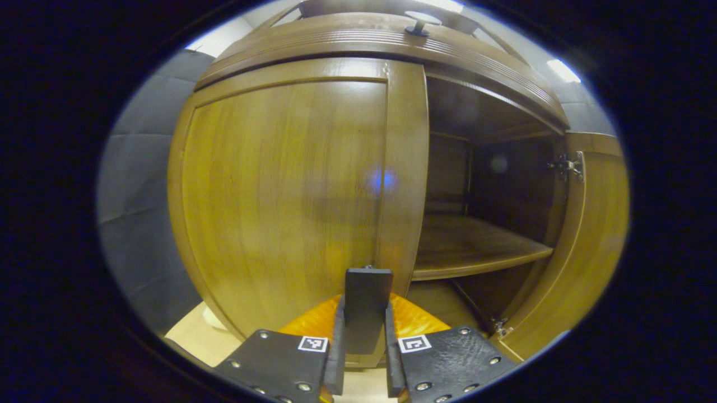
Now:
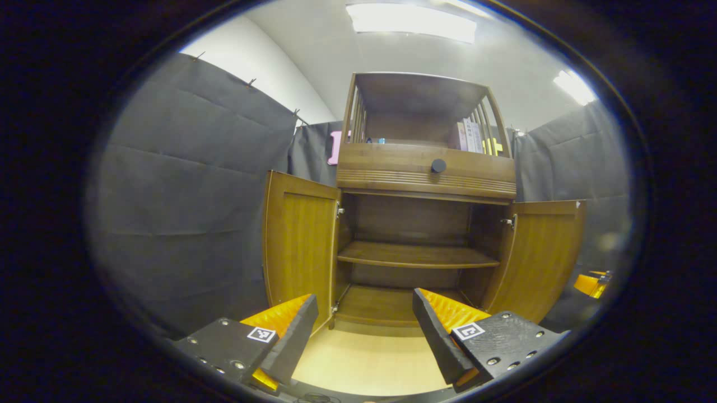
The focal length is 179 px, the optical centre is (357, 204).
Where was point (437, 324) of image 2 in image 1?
on the gripper
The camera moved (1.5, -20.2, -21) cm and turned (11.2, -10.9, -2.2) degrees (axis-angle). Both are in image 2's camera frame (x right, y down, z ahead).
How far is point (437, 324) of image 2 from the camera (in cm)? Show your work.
Same point in image 1: it moves with the camera, so can't triangulate
Estimated depth ≈ 7.8 cm
